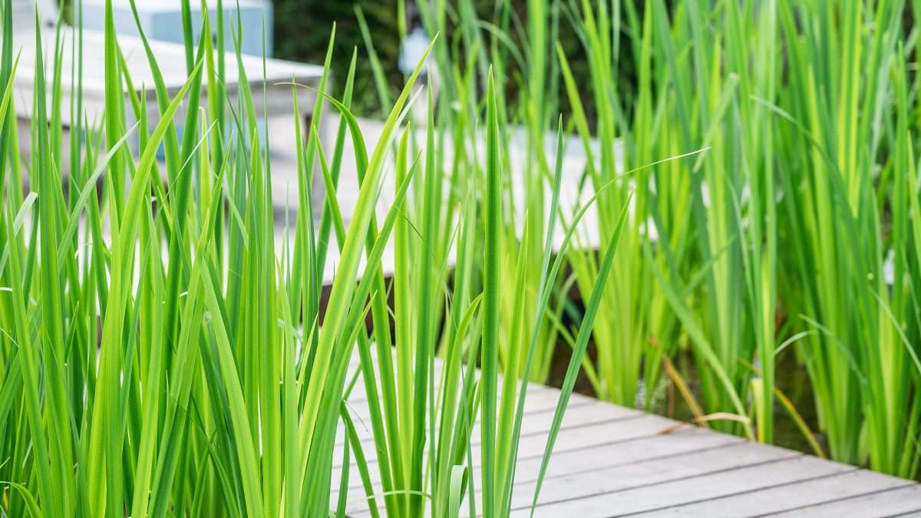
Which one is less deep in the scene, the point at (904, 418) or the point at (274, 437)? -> the point at (274, 437)
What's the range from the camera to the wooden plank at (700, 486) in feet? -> 13.3 ft
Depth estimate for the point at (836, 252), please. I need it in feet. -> 13.8 ft
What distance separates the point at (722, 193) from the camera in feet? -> 14.7 ft
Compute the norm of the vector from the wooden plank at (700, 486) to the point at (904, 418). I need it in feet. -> 1.7 ft
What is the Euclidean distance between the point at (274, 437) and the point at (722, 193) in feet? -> 6.1 ft
